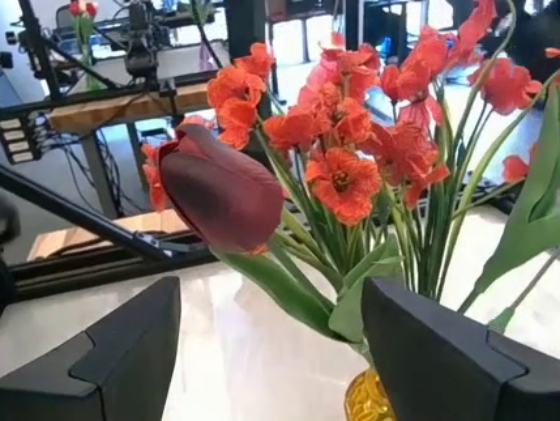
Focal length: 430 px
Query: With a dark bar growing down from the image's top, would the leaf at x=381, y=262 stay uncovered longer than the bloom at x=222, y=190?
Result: yes
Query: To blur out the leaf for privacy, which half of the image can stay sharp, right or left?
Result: left
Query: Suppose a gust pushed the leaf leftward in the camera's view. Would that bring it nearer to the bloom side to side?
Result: yes
